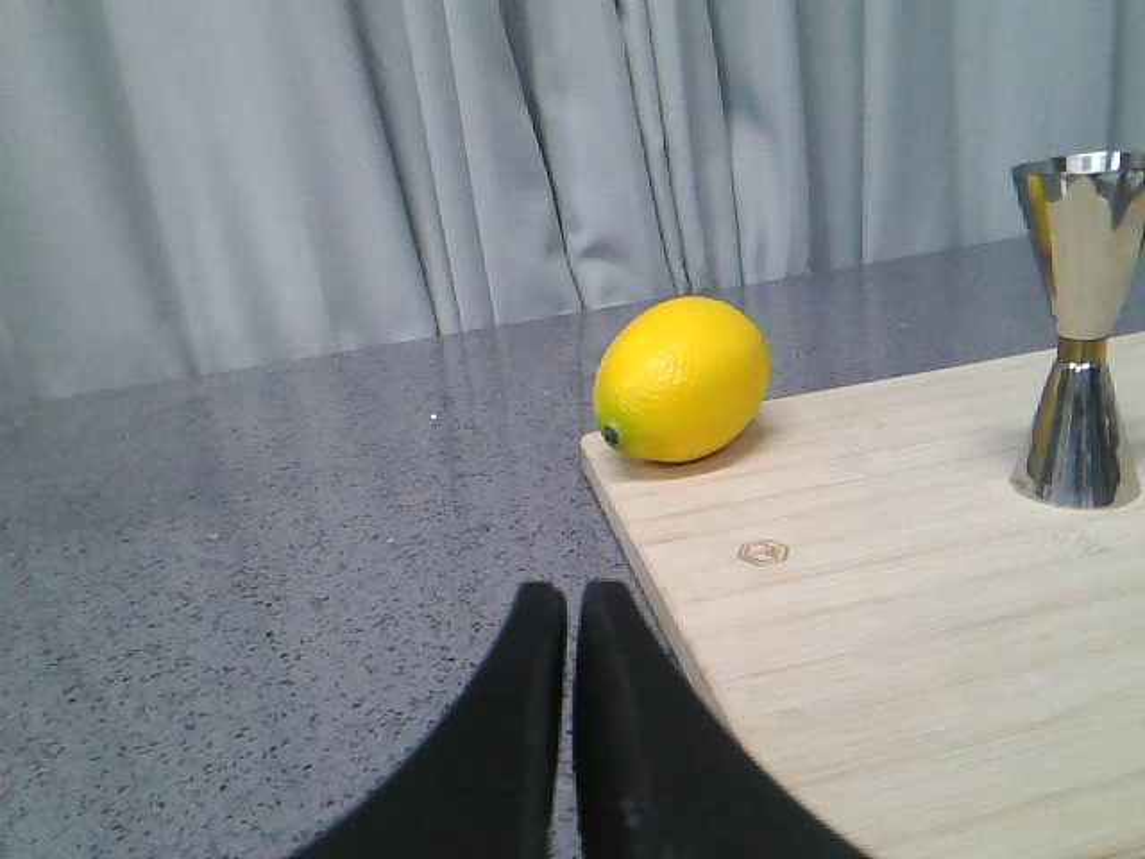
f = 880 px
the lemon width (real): 8cm
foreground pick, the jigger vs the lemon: The jigger
